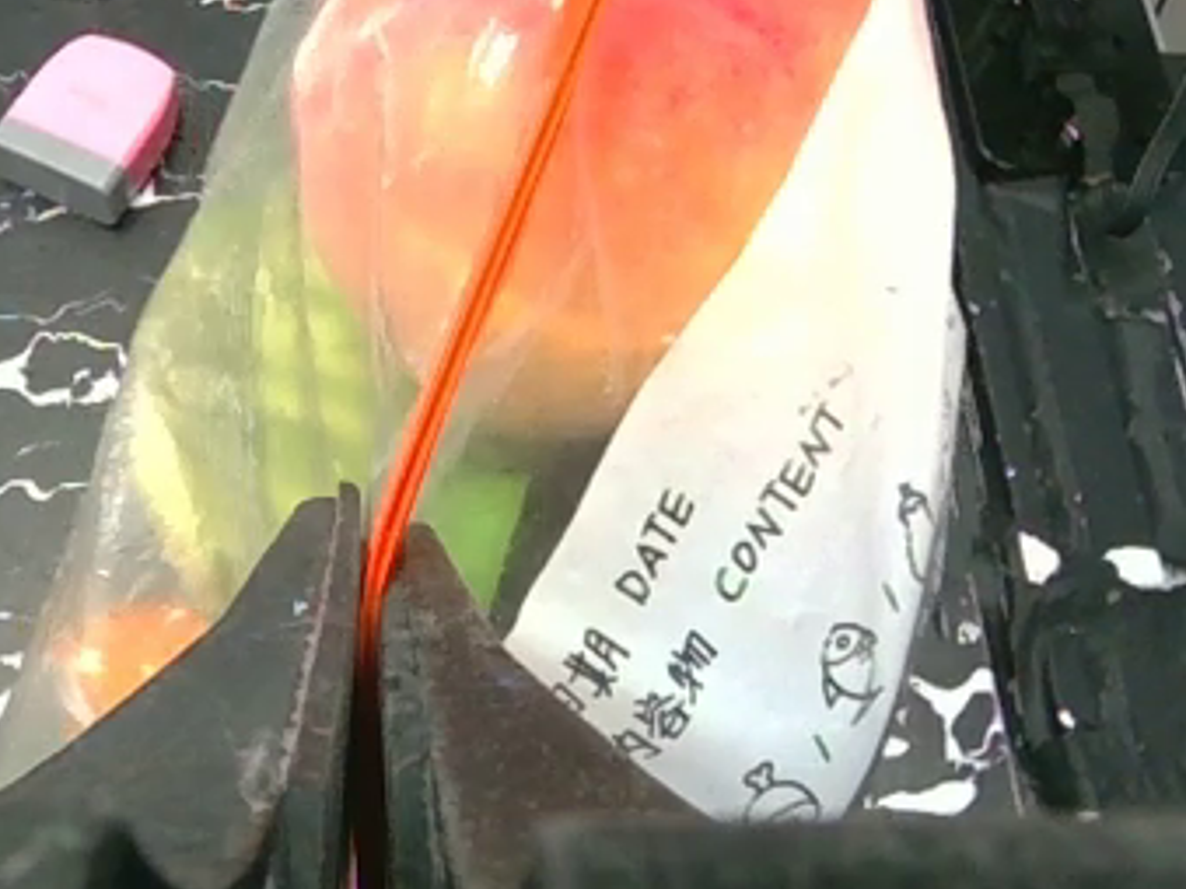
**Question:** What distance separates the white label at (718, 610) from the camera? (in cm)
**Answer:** 16.2 centimetres

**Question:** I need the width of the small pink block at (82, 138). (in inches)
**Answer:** 1.8 inches

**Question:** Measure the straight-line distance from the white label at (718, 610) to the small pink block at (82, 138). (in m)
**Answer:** 0.332 metres

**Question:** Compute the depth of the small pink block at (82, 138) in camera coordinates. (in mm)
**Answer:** 454 millimetres

